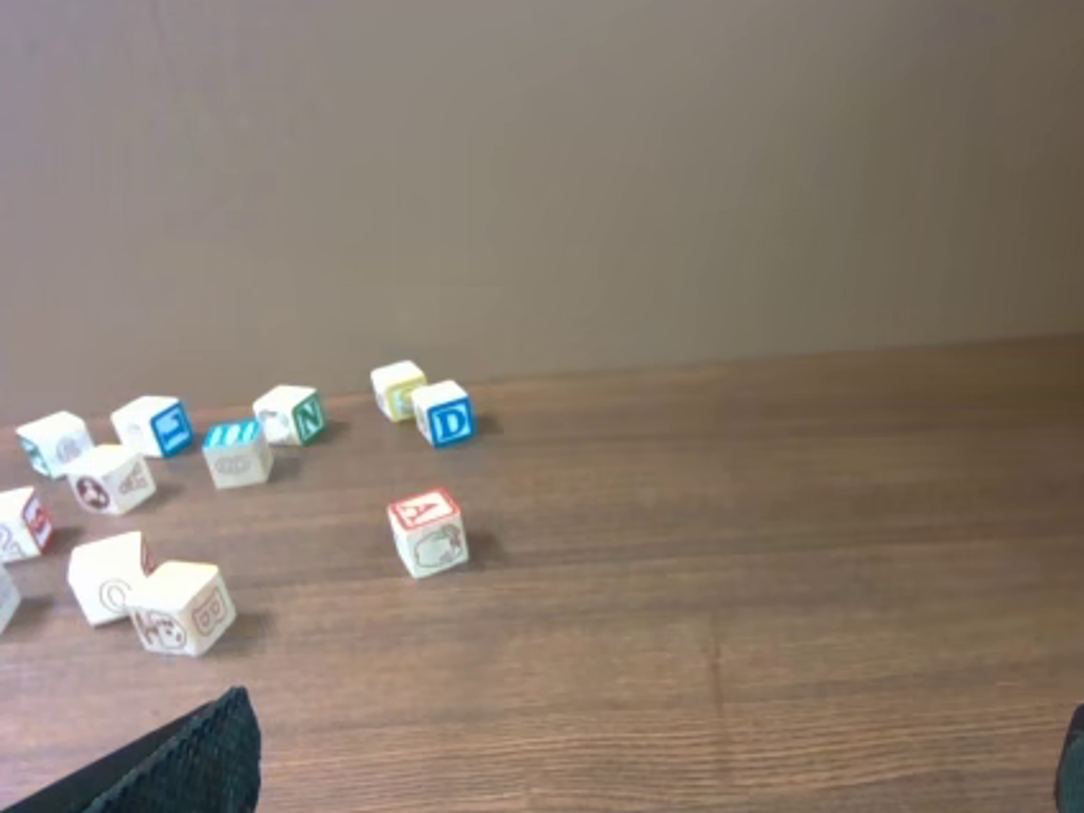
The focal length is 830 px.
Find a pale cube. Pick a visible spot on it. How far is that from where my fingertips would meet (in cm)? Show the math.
Where the fingertips would meet: at (657, 744), depth ~ 9.5 cm
Pale cube: at (182, 609), depth ~ 36.8 cm
Ahead = object depth - fingertip depth = 36.8 - 9.5 = 27.3 cm
Right of the fingertips ~ -21.3 cm
Down from the fingertips ~ 4.1 cm
Total distance = sqrt(ahead**2 + right**2 + down**2) = sqrt(27.3**2 + (-21.3)**2 + 4.1**2) = 34.9 cm
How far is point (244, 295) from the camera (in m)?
0.59
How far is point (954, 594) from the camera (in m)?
0.39
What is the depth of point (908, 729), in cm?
32.3
